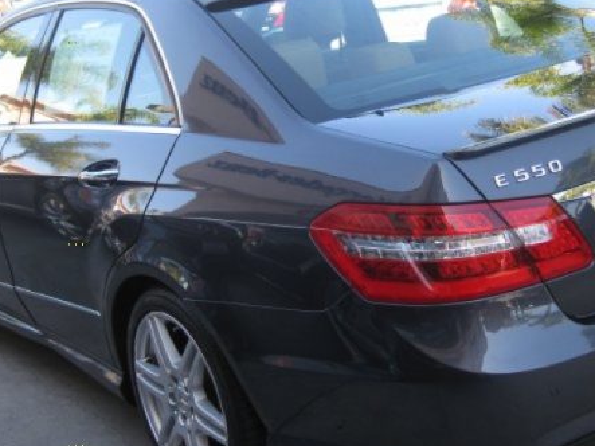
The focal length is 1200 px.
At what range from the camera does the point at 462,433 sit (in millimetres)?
2864

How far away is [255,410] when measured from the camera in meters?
3.40

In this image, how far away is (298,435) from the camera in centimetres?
327

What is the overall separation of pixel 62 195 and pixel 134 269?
587mm

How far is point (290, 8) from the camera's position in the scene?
150 inches

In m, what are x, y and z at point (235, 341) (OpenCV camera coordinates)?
(-0.17, 0.33, 3.36)

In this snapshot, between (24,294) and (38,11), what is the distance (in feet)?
3.70

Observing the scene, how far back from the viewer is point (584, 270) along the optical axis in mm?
2907

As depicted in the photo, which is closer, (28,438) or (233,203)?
(233,203)

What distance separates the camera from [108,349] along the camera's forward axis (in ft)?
13.7

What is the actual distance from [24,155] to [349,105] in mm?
1634

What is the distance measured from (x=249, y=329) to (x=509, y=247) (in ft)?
2.69

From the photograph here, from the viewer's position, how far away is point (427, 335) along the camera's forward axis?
2.86 metres

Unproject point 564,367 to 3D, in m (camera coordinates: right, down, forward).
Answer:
(0.63, 0.34, 2.84)

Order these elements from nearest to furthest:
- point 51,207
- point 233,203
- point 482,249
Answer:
point 482,249, point 233,203, point 51,207

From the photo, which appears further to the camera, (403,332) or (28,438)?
(28,438)

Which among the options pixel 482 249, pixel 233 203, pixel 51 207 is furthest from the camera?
pixel 51 207

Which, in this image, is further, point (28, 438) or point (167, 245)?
point (28, 438)

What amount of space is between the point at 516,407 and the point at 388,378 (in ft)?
1.05

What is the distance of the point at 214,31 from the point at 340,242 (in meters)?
0.98

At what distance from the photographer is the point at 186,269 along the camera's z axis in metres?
3.50

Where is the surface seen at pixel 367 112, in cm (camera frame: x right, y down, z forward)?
(19, -31, 331)

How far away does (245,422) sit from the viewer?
137 inches
